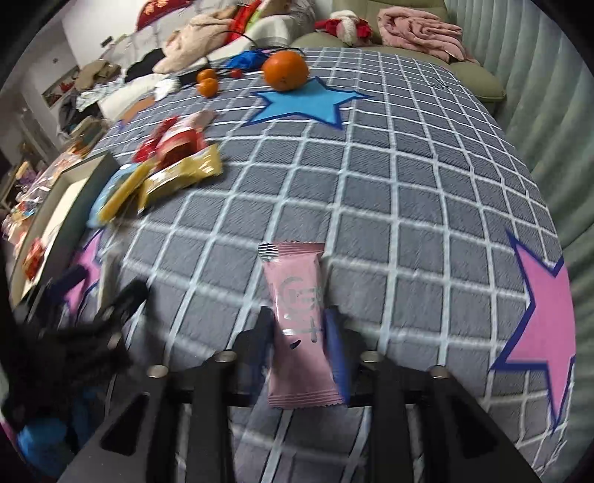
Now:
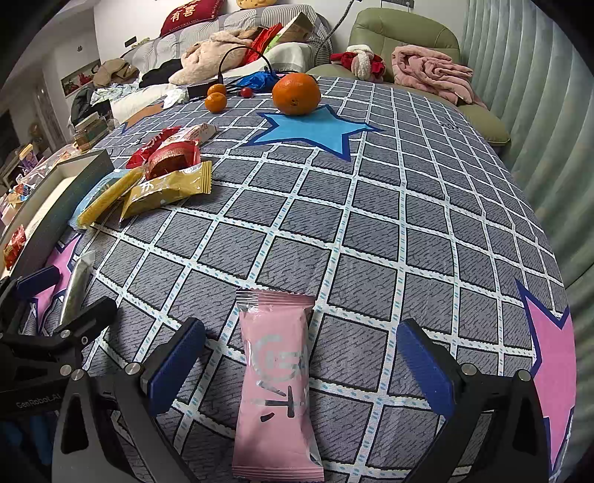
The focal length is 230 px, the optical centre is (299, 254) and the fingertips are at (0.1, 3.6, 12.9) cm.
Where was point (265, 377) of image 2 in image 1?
[290, 311]
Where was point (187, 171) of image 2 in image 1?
[195, 156]
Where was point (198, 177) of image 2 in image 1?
[206, 160]
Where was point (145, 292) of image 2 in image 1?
[175, 266]
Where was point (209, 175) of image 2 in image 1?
[217, 157]
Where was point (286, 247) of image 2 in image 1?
[294, 211]
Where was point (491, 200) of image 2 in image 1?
[480, 156]
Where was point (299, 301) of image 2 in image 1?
[311, 249]
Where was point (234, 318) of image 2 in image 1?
[256, 274]
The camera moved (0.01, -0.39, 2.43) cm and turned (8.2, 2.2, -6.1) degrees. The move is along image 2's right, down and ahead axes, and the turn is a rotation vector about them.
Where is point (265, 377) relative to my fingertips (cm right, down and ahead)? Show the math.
Same point in image 1: (290, 311)
Lens distortion: too large to triangulate
Depth ≈ 8.7 cm
Right of the camera ≈ -1.5 cm
Down from the camera ≈ 5.2 cm
From the fingertips = (right, down, depth) - fingertips = (-1.5, 5.2, 8.7) - (0.1, 3.6, 12.9) = (-1.6, 1.6, -4.2) cm
Between the fingers? maybe
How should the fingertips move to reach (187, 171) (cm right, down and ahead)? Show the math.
Same point in image 1: (195, 156)
Lens distortion: too large to triangulate
Depth ≈ 17.0 cm
Right of the camera ≈ -9.6 cm
Down from the camera ≈ -7.1 cm
From the fingertips = (right, down, depth) - fingertips = (-9.6, -7.1, 17.0) - (0.1, 3.6, 12.9) = (-9.7, -10.7, 4.1) cm
Between the fingers? no
